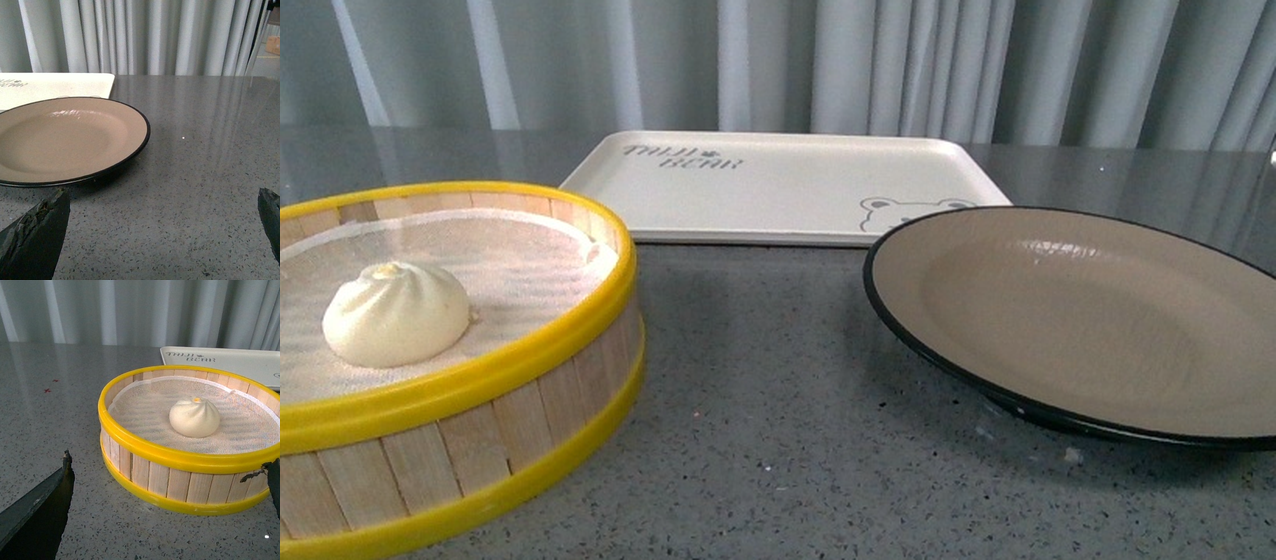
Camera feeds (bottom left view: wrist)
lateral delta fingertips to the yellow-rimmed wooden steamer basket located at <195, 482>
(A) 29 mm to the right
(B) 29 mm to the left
(A) 29 mm to the right
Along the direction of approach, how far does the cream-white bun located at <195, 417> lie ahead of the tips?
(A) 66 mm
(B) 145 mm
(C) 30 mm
(B) 145 mm
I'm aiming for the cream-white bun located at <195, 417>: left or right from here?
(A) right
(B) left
(A) right
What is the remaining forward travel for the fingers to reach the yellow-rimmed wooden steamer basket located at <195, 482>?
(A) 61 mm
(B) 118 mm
(A) 61 mm
